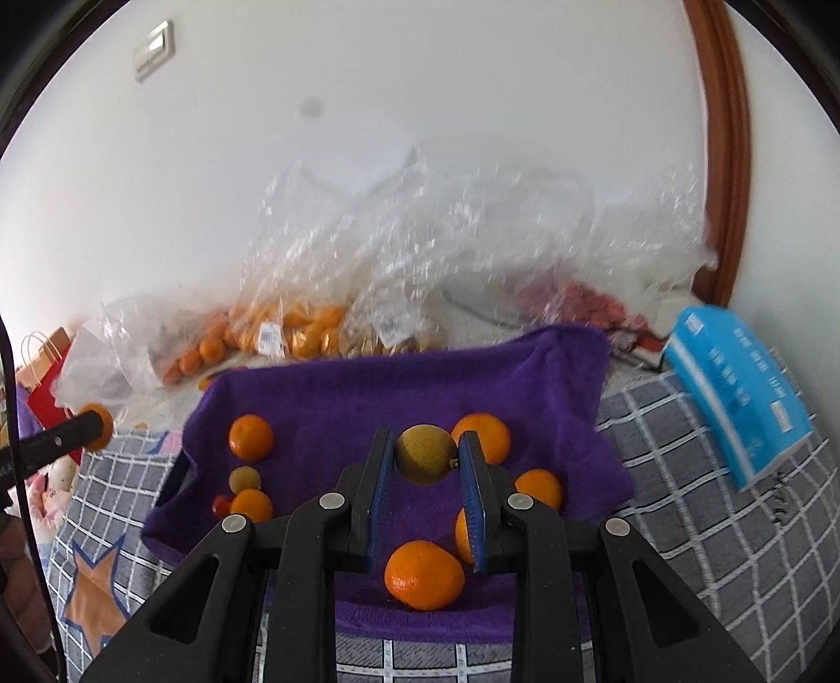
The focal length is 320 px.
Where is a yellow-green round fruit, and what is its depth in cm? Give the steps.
Location: (424, 451)
Edge pixels: (426, 425), (426, 485)
Span in pixels = 485 - 425 = 60 px
Actual span: about 2.3 cm
Depth = focal length * actual span / span in pixels = 320 * 2.3 / 60 = 12.3 cm
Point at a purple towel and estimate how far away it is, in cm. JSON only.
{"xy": [541, 382], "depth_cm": 23.9}
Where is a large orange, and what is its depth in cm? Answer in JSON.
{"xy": [424, 577], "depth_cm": 13.3}
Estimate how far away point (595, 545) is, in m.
0.062
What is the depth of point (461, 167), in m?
0.325
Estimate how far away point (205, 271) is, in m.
0.403
